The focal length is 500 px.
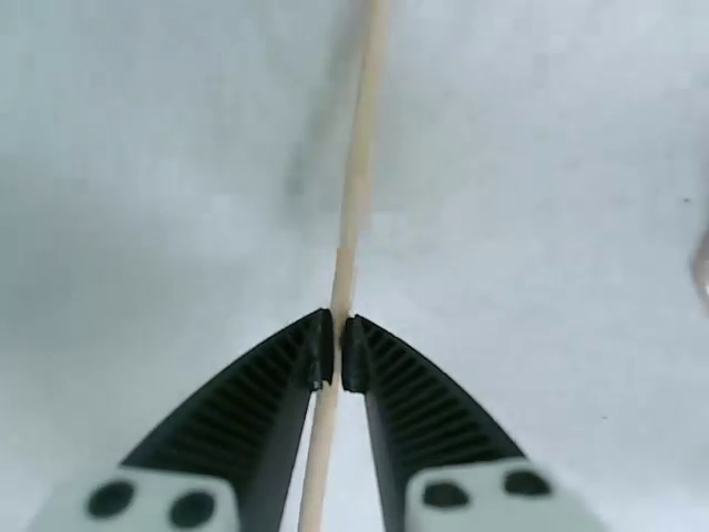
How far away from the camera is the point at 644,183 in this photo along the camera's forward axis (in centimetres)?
14.8

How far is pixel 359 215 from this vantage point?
5.84 inches

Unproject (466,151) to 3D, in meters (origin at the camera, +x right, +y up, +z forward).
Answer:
(0.029, 0.033, 0.143)

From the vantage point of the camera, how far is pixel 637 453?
0.181m

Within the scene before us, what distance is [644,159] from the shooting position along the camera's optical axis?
0.146 meters

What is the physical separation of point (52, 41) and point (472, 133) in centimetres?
11.4

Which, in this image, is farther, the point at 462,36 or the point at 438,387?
the point at 462,36

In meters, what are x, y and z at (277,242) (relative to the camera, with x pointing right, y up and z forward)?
(-0.026, 0.007, 0.150)

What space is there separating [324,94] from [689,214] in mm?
115

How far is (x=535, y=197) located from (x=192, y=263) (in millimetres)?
105

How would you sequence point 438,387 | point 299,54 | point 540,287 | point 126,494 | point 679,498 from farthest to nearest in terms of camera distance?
point 679,498
point 540,287
point 299,54
point 438,387
point 126,494

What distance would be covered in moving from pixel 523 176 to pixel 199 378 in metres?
0.120

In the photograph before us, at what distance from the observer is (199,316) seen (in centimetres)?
15.7

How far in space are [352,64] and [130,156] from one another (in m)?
0.067

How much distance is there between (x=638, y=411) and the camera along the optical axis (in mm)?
175

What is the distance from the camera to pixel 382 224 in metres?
0.149

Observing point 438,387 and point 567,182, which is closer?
point 438,387

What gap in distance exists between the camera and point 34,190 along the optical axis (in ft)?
0.464

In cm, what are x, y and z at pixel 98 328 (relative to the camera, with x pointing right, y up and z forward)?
(-8.3, -1.9, 15.7)

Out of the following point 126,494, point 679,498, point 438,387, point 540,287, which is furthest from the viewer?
point 679,498

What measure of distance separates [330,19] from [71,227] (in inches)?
3.70

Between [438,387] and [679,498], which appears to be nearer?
[438,387]

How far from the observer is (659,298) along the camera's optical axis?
0.528 ft
